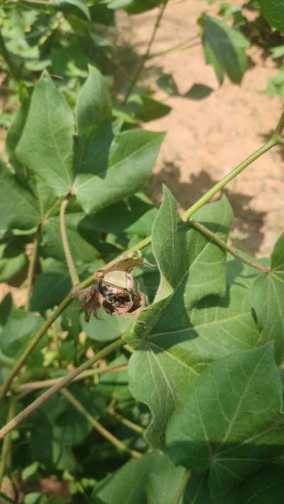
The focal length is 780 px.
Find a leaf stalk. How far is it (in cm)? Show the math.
Pixel: (67, 244)
Edges: (63, 199), (74, 286)
Size in pixels = √((74 − 63)² + (286 − 199)²) = 88 px
Actual size ≈ 5.1 cm
Depth = focal length × actual size ÷ size in pixels = 780 × 5.1 ÷ 88 = 45.2 cm
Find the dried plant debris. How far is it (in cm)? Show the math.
Pixel: (114, 289)
Edges: (84, 316), (146, 261)
Size in pixels = √((146 − 84)² + (316 − 261)²) = 83 px
Actual size ≈ 4.1 cm
Depth = focal length × actual size ÷ size in pixels = 780 × 4.1 ÷ 83 = 38.5 cm
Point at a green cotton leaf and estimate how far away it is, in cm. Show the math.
Pixel: (175, 313)
Edges: (156, 445), (209, 204)
Size in pixels = √((209 − 156)² + (445 − 204)²) = 247 px
Actual size ≈ 14.0 cm
Depth = focal length × actual size ÷ size in pixels = 780 × 14.0 ÷ 247 = 44.2 cm
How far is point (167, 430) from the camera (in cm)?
41.6
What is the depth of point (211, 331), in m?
0.458
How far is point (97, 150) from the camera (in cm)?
51.4
